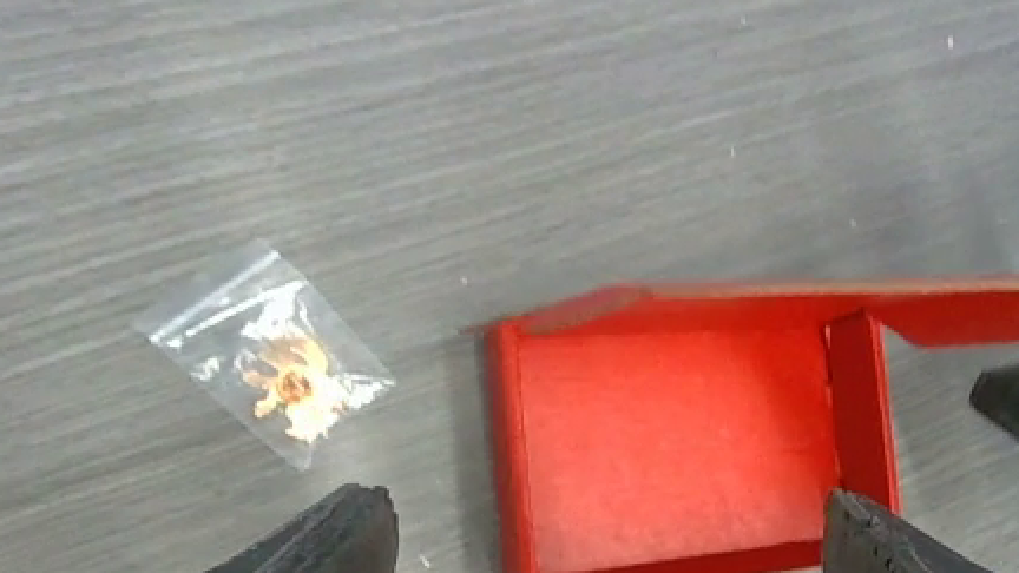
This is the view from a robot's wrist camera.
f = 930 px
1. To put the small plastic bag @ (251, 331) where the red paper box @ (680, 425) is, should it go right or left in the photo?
Right.
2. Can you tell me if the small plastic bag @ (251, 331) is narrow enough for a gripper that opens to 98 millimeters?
Yes.
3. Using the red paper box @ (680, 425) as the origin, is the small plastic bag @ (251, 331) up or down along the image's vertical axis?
Up.
